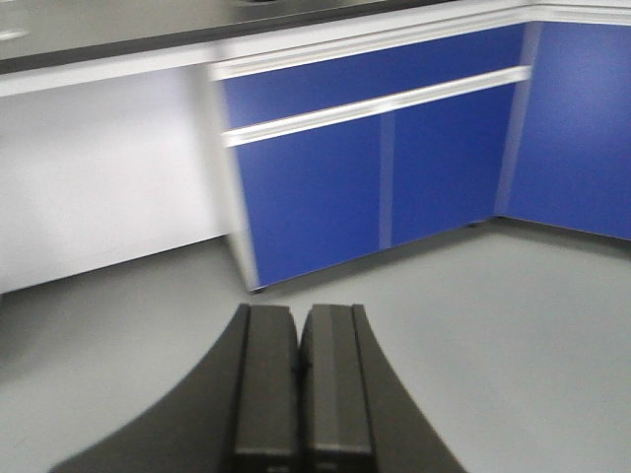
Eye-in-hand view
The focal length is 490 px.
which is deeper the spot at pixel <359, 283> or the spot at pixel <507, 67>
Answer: The spot at pixel <359, 283>.
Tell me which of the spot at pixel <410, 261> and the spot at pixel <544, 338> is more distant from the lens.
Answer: The spot at pixel <410, 261>.
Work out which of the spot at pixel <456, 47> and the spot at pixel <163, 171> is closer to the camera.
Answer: The spot at pixel <456, 47>.
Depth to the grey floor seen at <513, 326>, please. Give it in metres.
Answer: Approx. 1.22 metres.
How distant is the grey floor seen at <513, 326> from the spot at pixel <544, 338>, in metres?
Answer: Approx. 0.07 metres.
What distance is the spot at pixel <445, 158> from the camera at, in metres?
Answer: Approx. 1.24 metres.
